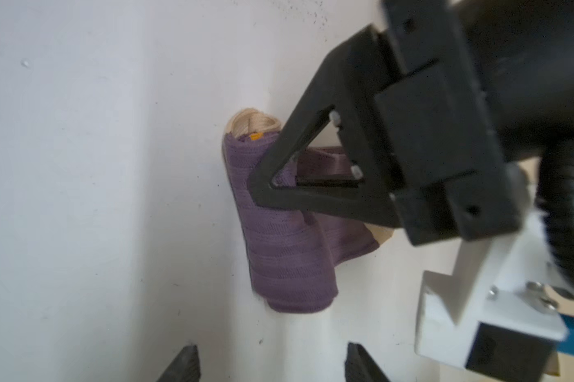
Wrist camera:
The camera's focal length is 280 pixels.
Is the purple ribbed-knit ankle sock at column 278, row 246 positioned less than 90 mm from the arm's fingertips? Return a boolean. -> true
